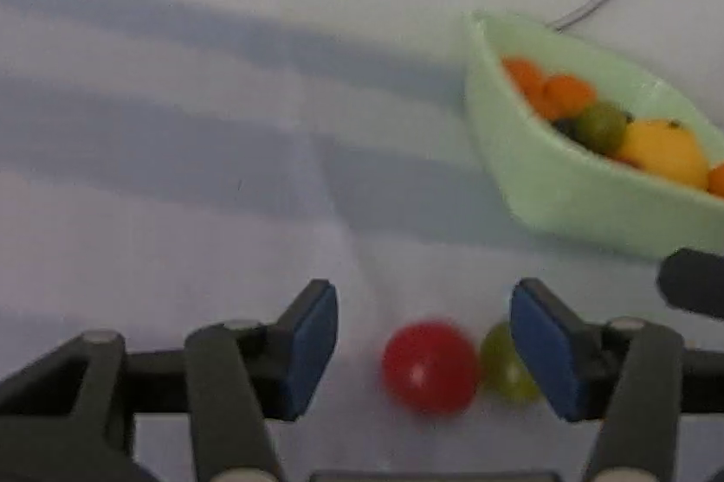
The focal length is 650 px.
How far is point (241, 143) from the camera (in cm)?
26.0
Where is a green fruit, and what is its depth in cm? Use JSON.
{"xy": [507, 380], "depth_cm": 19.7}
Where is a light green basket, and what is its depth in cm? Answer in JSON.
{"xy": [559, 189], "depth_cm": 27.8}
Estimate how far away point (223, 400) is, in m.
0.075
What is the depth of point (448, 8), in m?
0.418
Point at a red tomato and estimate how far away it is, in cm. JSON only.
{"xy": [429, 368], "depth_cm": 17.8}
